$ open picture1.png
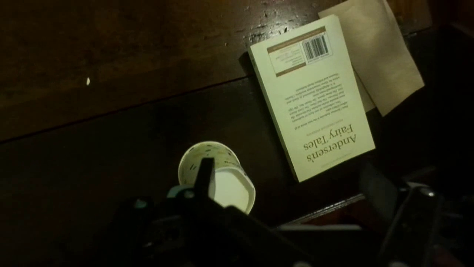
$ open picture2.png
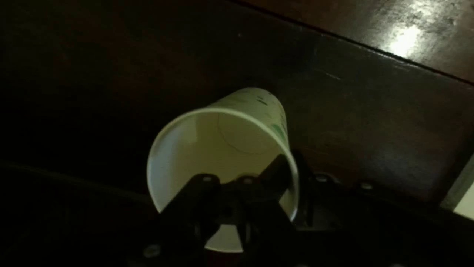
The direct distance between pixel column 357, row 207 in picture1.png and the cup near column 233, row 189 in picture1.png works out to 25.1 cm.
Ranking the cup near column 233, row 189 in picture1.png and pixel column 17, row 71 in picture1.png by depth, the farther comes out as pixel column 17, row 71 in picture1.png.
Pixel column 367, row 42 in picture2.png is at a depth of 23.6 cm.
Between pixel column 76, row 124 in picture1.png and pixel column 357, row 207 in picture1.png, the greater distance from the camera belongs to pixel column 357, row 207 in picture1.png.
